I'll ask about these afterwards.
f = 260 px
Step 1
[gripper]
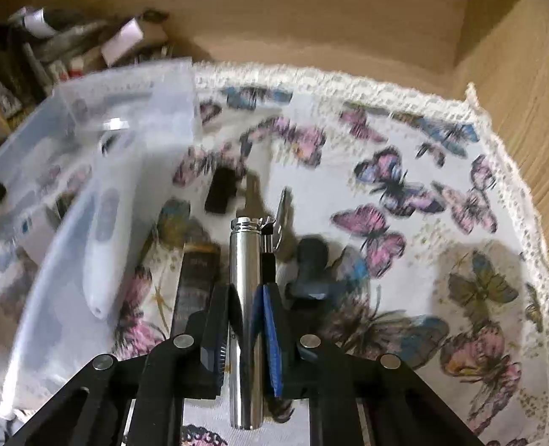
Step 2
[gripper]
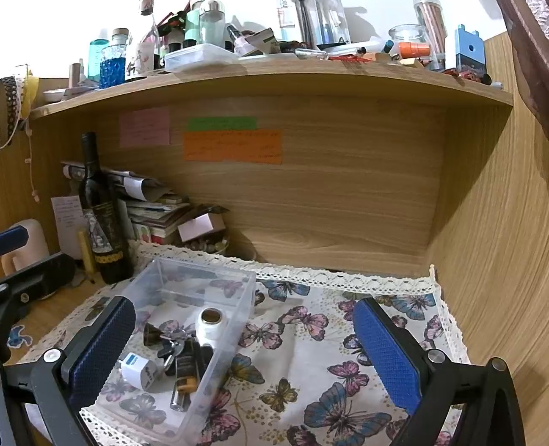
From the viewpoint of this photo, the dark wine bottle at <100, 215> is 384 millimetres away.
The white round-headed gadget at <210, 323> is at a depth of 312 millimetres.
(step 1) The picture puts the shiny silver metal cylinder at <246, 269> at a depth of 112 millimetres.
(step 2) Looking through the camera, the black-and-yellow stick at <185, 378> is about 234 millimetres away.
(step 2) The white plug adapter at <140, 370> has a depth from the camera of 221 millimetres.
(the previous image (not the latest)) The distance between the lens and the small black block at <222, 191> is 190 millimetres.
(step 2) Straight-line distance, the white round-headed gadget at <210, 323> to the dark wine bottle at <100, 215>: 273 millimetres.
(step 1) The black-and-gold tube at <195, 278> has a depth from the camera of 141 millimetres.
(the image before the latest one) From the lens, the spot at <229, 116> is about 251 millimetres away.
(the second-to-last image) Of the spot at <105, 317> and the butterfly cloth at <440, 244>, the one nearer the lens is the spot at <105, 317>.
